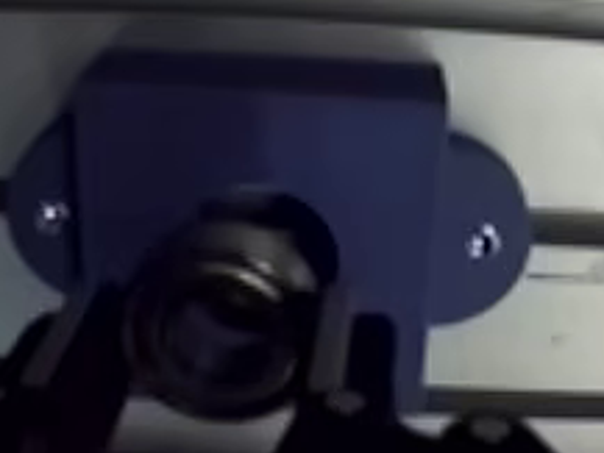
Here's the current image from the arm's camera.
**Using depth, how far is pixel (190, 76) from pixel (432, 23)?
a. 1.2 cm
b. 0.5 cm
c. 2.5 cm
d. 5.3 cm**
d. 5.3 cm

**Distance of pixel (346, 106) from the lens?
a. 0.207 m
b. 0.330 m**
a. 0.207 m

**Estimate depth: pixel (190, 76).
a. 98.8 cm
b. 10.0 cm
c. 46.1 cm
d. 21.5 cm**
d. 21.5 cm

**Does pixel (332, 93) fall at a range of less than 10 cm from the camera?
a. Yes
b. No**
b. No

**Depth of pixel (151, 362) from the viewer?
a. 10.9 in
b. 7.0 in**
b. 7.0 in

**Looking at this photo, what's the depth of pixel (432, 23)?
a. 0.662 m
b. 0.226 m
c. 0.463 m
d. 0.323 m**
b. 0.226 m

